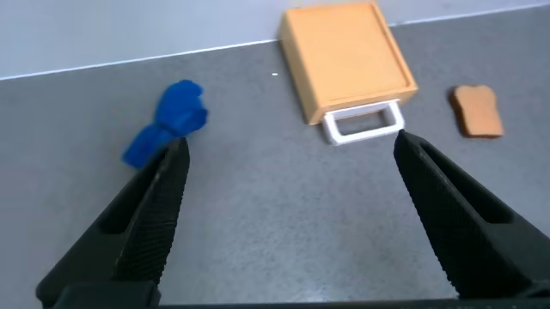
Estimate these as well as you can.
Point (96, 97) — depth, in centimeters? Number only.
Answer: 49.8
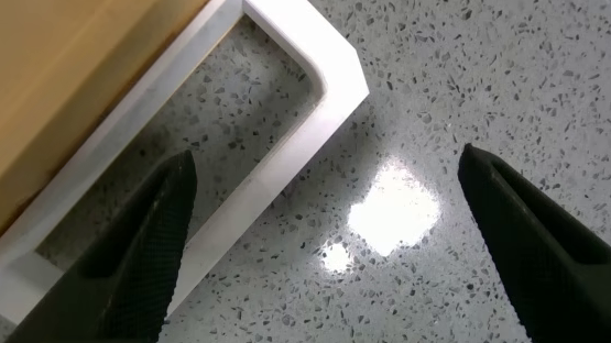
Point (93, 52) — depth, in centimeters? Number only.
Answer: 7.8
